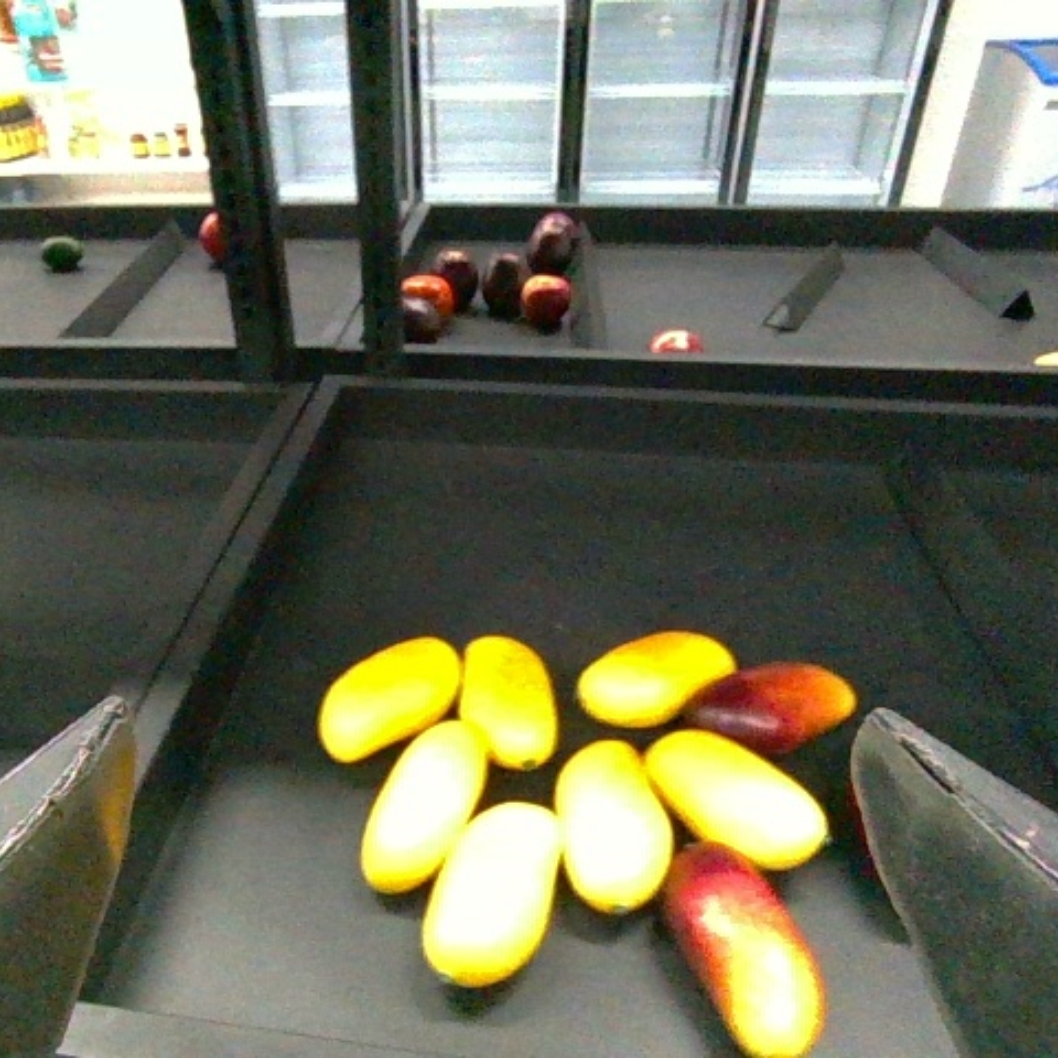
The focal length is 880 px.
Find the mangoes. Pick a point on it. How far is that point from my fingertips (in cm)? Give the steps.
Where the fingertips would meet: pixel (490, 736), depth ≈ 10.0 cm
Mangoes: pixel (490, 893), depth ≈ 48.4 cm
Ahead = object depth − fingertip depth = 48.4 − 10.0 = 38.4 cm
Right of the fingertips ≈ 3.0 cm
Down from the fingertips ≈ 17.3 cm
Distance = √(ahead² + right² + down²) = √(38.4² + 3.0² + 17.3²) = 42.2 cm
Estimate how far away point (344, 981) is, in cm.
49.3
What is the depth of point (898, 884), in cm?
9.2
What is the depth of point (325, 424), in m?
0.897
